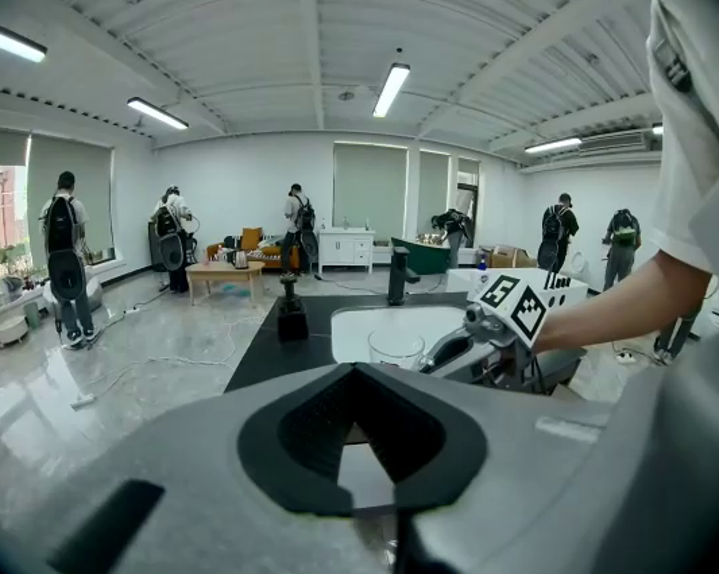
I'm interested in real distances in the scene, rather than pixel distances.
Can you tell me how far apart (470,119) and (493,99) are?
0.774m

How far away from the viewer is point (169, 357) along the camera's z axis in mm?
1259

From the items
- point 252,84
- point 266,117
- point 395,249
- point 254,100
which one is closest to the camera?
point 395,249

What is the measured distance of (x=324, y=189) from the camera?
144.72 inches

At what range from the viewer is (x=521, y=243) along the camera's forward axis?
467.5cm

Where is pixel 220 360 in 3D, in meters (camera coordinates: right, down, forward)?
(-1.085, 0.607, 1.392)

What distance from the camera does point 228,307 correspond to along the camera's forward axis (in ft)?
7.069

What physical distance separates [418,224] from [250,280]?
3546 millimetres

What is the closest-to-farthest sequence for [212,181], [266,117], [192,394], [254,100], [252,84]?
[192,394], [252,84], [254,100], [266,117], [212,181]

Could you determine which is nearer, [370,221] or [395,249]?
[395,249]

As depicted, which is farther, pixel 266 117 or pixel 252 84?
pixel 266 117

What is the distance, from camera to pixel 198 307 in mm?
2068

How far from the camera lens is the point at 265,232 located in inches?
147.41

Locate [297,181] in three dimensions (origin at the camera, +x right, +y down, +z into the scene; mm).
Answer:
(-1200, -2048, 3530)

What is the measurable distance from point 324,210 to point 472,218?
3.571m

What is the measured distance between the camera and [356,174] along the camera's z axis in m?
3.694

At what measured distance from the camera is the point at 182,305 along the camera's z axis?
205.0 centimetres

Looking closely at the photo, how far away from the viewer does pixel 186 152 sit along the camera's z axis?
287.1cm

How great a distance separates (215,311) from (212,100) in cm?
312.1

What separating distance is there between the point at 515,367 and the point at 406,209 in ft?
14.119

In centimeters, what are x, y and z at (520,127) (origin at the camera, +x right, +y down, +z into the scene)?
(274.4, -257.6, 230.5)

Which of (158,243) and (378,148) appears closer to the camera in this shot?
(158,243)

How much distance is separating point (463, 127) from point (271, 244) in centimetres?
424.1
